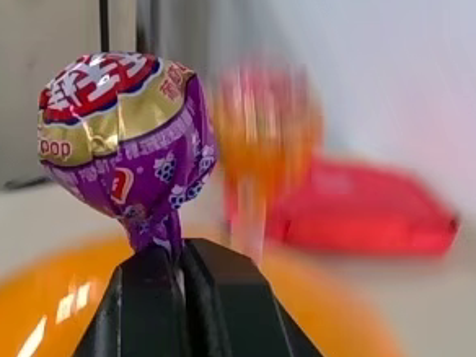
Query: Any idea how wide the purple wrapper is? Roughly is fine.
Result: 3 cm
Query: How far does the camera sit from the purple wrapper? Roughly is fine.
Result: 10 cm
